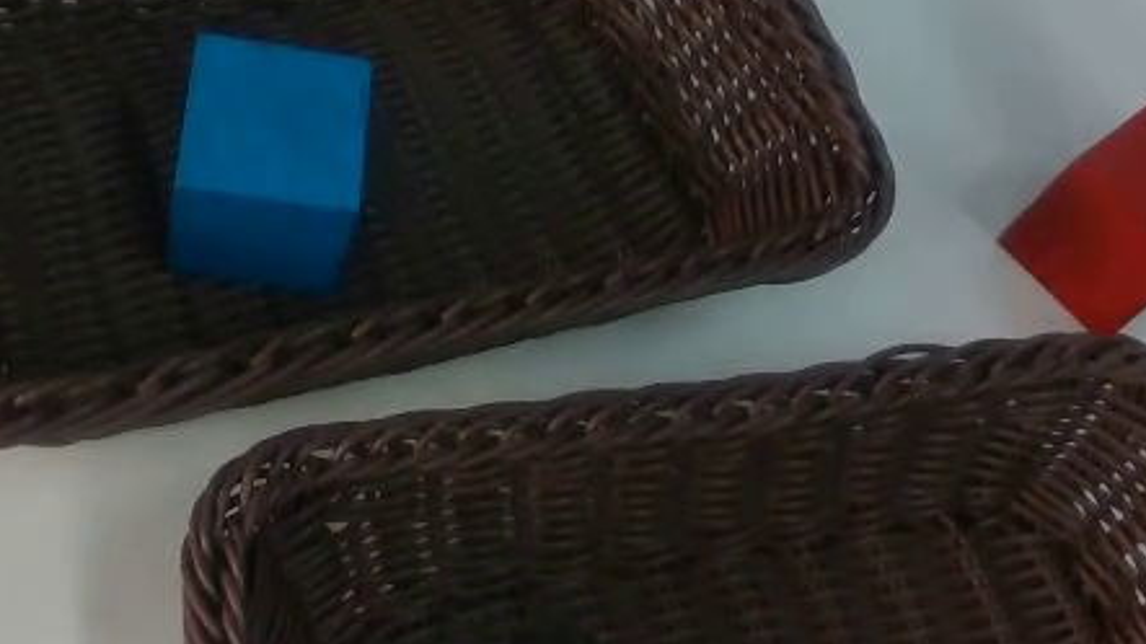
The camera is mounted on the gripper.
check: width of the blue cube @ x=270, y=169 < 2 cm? No
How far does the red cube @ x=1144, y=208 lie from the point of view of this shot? About 49.9 cm
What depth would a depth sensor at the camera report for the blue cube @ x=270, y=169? About 41.9 cm
